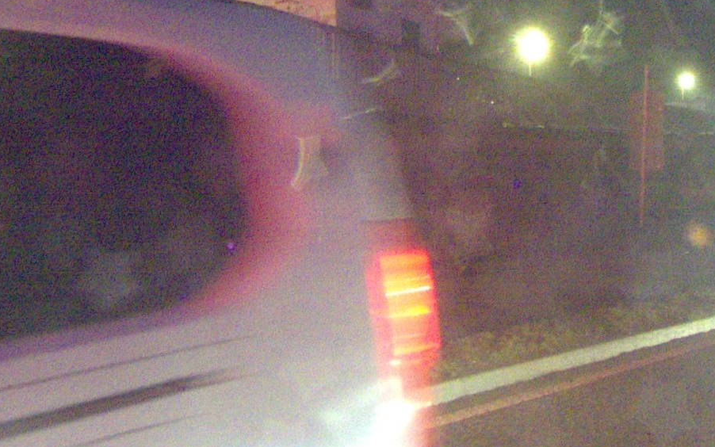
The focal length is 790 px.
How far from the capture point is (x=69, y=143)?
128cm

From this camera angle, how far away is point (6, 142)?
1313 millimetres

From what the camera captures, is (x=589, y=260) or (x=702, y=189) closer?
(x=589, y=260)

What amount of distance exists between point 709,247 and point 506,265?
4.07m

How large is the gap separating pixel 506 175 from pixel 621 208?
7542mm

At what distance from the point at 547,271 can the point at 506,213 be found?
3.91m

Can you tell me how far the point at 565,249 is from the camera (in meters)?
12.8

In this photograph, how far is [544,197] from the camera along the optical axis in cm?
1499

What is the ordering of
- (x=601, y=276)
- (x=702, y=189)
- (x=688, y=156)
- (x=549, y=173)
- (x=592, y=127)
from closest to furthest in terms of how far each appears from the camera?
(x=601, y=276)
(x=549, y=173)
(x=592, y=127)
(x=688, y=156)
(x=702, y=189)

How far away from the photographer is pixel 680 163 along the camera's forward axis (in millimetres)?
26692

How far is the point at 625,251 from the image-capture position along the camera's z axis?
11436 mm

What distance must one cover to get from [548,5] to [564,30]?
373 cm

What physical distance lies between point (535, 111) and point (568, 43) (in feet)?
167

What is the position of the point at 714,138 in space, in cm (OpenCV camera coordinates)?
(1526, -351, 3324)

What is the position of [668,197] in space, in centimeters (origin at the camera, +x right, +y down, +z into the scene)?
(986, -80, 2482)

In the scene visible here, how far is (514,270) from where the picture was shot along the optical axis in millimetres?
9476

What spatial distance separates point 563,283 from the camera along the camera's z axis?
28.0ft

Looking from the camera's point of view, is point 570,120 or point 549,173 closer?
point 549,173

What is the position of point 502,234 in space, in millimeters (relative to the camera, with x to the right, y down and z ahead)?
(2402, 171, 13011)

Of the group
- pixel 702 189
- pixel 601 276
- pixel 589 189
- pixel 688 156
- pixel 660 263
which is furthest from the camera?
pixel 702 189

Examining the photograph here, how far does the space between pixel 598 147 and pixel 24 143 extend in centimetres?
1839

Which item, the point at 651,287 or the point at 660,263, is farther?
the point at 660,263

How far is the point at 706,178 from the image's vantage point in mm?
31001
